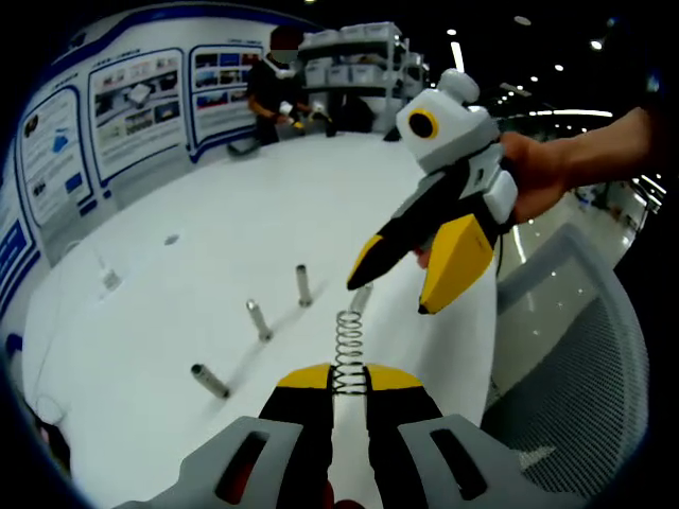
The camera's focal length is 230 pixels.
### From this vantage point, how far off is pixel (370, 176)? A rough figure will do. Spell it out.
Six hundred sixty-three millimetres.

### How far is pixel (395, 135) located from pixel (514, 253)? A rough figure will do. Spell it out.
One thousand five hundred ninety-four millimetres.

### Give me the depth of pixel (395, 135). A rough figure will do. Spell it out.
One thousand two hundred ninety-nine millimetres.

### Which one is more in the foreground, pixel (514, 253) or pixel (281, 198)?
Pixel (281, 198).

